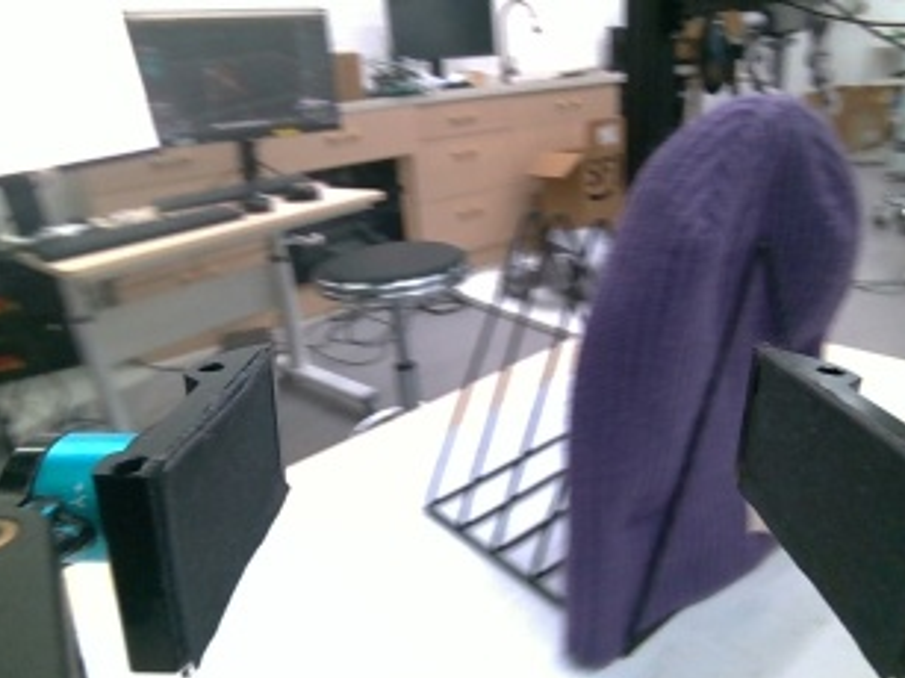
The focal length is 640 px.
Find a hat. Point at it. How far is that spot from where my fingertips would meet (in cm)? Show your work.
Where the fingertips would meet: pixel (503, 395), depth ≈ 11.4 cm
Hat: pixel (711, 367), depth ≈ 28.5 cm
Forward = object depth - fingertip depth = 28.5 - 11.4 = 17.1 cm
Right of the fingertips ≈ 10.7 cm
Down from the fingertips ≈ -0.1 cm
Total distance = √(forward² + right² + down²) = √(17.1² + 10.7² + (-0.1)²) = 20.2 cm
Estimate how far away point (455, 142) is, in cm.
294.7
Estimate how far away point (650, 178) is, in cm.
24.9
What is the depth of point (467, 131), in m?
2.97
